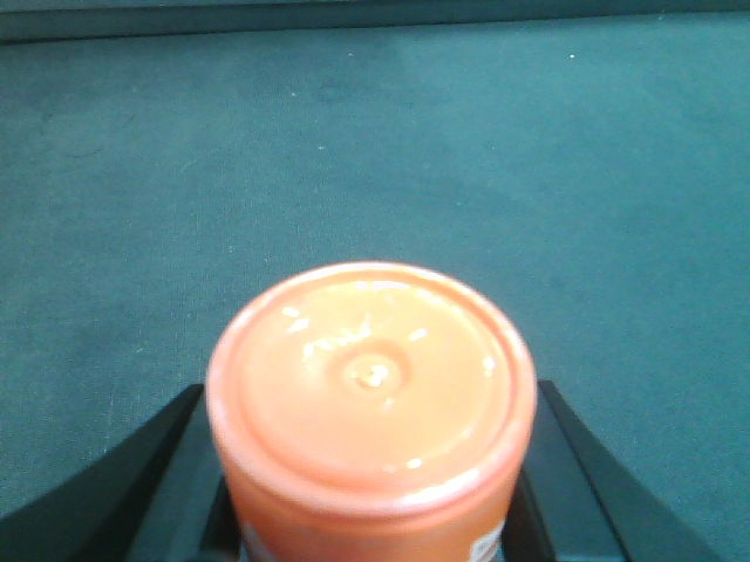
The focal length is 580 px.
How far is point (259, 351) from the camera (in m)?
0.09
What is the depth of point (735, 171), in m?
0.66
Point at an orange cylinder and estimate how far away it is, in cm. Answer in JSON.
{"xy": [370, 386], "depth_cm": 8.1}
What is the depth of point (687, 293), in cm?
53.1
